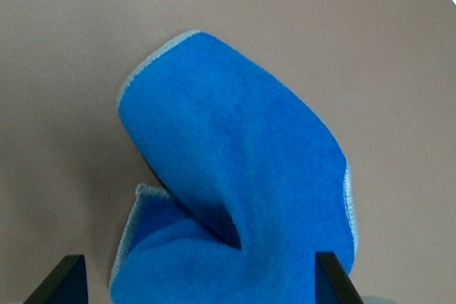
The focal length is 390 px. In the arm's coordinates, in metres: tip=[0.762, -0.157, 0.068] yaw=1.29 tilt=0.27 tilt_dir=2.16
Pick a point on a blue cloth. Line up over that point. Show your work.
Blue cloth: pixel (212, 273)
Where the gripper would land: (194, 241)
Gap right in the picture ≈ 0.009 m
Gap up in the picture ≈ -0.015 m
Picture right, in the arm's axes = (cos(yaw), sin(yaw)) = (cos(1.29), sin(1.29)) = (0.277, 0.961)
Picture up, in the arm's axes = (-sin(yaw), cos(yaw)) = (-0.961, 0.277)
Move = gap right * picture right + gap up * picture up = 0.009 * (0.277, 0.961) + (-0.015) * (-0.961, 0.277) = (0.017, 0.004) m
New position = tip + move = (0.762, -0.157) + (0.017, 0.004) = (0.779, -0.153) m
Length of the move = sqrt(0.017^2 + 0.004^2) = 0.017 m
Lined up already (within 0.02 m)? 0.017 < 0.02, so yes
